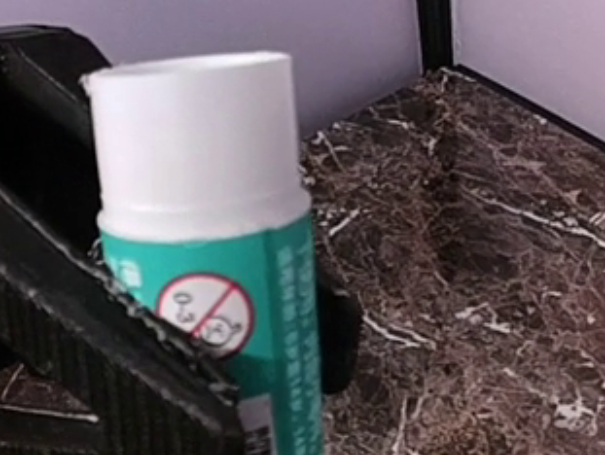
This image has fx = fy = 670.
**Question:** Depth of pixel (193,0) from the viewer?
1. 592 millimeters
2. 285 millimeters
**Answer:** 1

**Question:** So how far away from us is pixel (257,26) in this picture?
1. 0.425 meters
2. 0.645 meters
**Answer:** 2

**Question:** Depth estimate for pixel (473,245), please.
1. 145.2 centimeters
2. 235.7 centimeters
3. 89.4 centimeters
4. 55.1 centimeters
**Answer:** 4

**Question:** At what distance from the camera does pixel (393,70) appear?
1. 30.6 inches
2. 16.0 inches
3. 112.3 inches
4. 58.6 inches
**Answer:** 1

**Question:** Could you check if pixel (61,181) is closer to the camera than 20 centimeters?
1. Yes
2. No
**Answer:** 1

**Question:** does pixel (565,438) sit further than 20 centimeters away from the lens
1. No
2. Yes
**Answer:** 2

